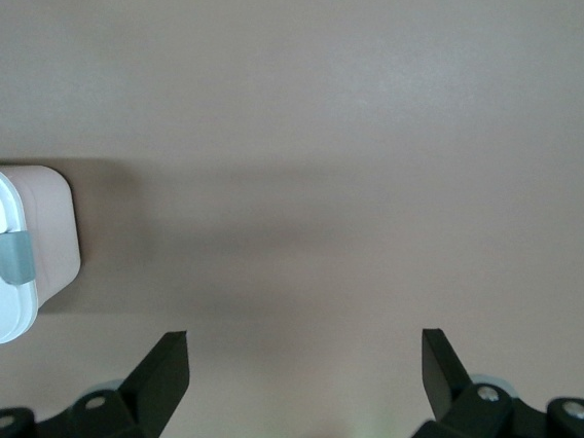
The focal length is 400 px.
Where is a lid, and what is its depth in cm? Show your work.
Position in the image: (19, 304)
Endpoints: (19, 195), (19, 335)
Apparent span = 335 - 195 = 140 px
Actual span: about 17.8 cm
Depth = focal length * actual span / apparent span = 400 * 17.8 / 140 = 50.9 cm
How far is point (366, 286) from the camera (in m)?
0.635
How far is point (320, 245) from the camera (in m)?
0.625
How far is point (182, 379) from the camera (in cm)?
15.0
